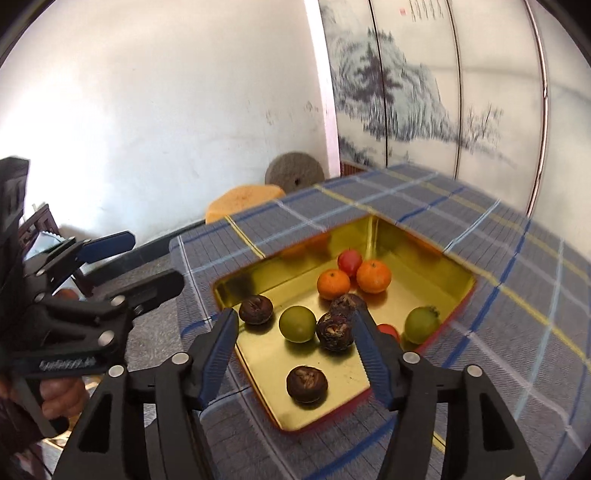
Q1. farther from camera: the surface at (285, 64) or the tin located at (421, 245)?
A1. The surface at (285, 64).

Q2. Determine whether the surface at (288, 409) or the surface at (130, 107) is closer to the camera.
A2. The surface at (288, 409).

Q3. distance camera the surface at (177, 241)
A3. 419 millimeters.

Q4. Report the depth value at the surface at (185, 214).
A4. 1523 millimeters.

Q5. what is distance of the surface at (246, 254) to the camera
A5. 355 millimeters.

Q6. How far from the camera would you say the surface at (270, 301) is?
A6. 249 millimeters.

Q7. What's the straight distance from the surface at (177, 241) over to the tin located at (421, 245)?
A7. 420 millimeters.

